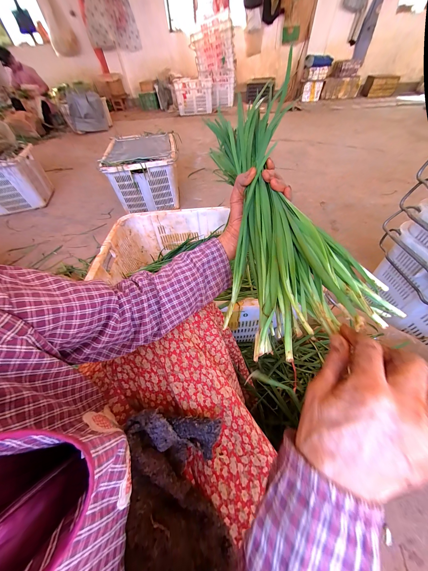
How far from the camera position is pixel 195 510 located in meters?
0.255

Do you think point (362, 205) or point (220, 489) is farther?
point (362, 205)

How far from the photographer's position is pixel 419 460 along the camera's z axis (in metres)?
0.121

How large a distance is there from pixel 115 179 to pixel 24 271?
1341 millimetres

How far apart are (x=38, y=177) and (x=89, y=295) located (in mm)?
2728

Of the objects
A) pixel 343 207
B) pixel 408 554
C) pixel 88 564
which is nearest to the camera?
pixel 88 564

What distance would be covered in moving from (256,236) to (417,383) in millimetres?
218

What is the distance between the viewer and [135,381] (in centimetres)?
34.1

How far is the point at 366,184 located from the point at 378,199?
23.1 centimetres

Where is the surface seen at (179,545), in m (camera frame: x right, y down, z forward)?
(-0.041, 0.305, 0.224)

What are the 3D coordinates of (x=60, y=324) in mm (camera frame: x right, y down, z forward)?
(-175, 45, 218)

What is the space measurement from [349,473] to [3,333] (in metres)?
0.286

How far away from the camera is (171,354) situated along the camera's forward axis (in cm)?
32.5

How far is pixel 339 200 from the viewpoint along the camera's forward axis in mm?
1527

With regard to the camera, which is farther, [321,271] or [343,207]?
[343,207]

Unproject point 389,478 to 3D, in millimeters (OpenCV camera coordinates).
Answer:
(116, 128, 126)

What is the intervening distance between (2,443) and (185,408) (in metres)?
0.225

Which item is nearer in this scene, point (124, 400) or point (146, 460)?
point (146, 460)

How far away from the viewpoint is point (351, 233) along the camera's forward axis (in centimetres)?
142.4

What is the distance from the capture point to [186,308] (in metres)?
0.309

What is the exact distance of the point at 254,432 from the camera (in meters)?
0.293

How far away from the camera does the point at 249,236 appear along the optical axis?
0.293m

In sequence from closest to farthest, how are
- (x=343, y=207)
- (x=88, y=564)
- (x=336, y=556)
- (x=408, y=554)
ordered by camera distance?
(x=336, y=556) → (x=88, y=564) → (x=408, y=554) → (x=343, y=207)
